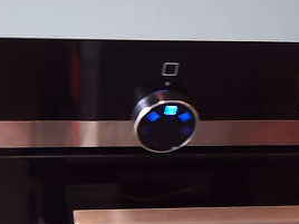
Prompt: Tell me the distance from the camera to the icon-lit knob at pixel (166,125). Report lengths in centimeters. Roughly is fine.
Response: 35 cm

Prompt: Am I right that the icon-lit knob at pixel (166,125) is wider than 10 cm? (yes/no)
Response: no

